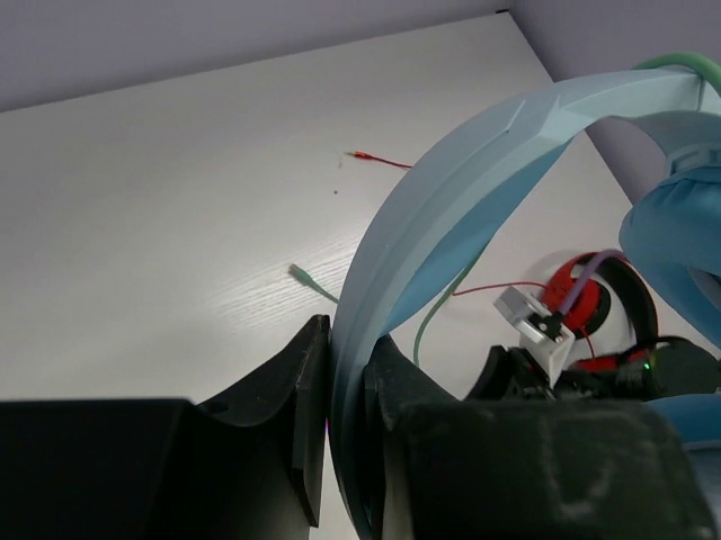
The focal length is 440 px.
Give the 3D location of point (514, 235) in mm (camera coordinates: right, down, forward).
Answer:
(221, -60, 647)

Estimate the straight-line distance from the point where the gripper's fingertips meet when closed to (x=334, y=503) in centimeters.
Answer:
40.1

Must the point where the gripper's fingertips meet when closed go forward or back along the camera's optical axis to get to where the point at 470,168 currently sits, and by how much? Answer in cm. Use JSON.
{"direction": "back", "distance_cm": 5.5}

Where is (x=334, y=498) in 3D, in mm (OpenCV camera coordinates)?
(-32, 243, 478)

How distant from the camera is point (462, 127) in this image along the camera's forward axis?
0.353 feet

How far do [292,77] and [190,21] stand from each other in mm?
149

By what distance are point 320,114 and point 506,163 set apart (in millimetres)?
572

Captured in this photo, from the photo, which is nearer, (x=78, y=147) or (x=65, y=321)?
(x=65, y=321)

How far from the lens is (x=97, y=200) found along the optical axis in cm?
50.3

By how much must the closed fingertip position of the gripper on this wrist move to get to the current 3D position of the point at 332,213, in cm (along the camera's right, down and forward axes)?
(-3.5, -9.9, 42.9)

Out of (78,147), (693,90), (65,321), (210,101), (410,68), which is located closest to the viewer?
(693,90)

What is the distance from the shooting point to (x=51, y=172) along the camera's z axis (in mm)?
498

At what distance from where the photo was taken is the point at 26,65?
0.477m

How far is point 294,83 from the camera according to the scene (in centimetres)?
62.3

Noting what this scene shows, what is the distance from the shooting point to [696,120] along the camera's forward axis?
110 mm

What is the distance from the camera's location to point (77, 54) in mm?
492

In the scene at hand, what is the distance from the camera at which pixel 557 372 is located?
0.369m

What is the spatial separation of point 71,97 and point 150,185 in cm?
15.4

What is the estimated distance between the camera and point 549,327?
13.98 inches

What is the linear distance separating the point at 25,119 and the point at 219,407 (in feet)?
1.990

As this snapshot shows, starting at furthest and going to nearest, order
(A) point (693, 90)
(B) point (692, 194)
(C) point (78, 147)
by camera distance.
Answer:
(C) point (78, 147), (B) point (692, 194), (A) point (693, 90)

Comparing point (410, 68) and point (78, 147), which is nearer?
point (78, 147)

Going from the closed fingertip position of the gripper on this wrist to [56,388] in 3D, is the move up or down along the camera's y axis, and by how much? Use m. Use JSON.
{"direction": "down", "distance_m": 0.097}

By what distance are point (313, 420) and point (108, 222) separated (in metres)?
0.500

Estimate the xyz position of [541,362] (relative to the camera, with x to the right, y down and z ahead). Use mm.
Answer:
(148, 72, 367)

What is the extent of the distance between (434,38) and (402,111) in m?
0.171
